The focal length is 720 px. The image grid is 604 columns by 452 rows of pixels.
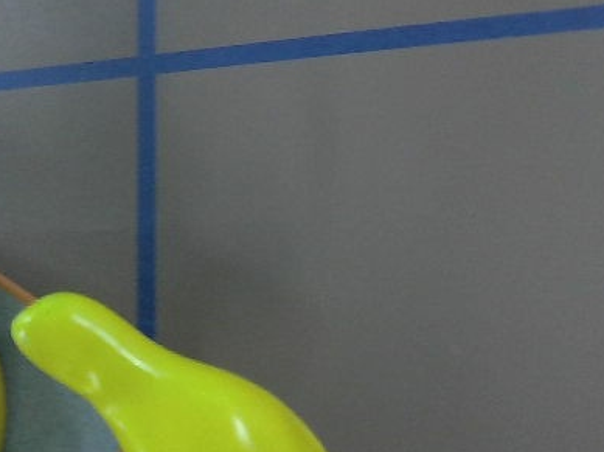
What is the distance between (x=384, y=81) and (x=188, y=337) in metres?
0.149

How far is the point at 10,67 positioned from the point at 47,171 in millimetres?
68

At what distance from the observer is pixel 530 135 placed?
305 millimetres

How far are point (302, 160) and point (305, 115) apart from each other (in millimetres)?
21

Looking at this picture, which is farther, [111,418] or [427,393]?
[427,393]

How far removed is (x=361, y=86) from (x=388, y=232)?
0.067 metres

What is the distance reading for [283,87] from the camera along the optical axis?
341mm

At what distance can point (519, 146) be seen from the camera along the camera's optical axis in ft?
1.004

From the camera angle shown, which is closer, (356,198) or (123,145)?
(356,198)

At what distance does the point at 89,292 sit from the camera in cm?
36.2

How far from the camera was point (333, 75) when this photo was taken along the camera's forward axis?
13.14 inches

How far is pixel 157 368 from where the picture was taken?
143 mm

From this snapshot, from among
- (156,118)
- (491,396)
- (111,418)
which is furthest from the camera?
(156,118)

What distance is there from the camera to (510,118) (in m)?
0.308

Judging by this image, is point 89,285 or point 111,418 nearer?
point 111,418

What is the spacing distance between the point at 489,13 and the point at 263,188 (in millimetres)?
123

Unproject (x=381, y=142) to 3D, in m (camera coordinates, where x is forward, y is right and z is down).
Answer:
(0.324, 0.035, -0.037)

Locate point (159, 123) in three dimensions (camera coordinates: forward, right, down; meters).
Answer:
(0.360, -0.072, -0.052)

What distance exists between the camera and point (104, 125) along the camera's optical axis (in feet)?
1.215

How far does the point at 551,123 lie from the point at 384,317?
0.343ft

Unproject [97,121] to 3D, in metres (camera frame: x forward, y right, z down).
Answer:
(0.372, -0.108, -0.055)

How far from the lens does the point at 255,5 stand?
35.0cm

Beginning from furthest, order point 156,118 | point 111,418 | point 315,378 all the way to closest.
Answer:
point 156,118 → point 315,378 → point 111,418
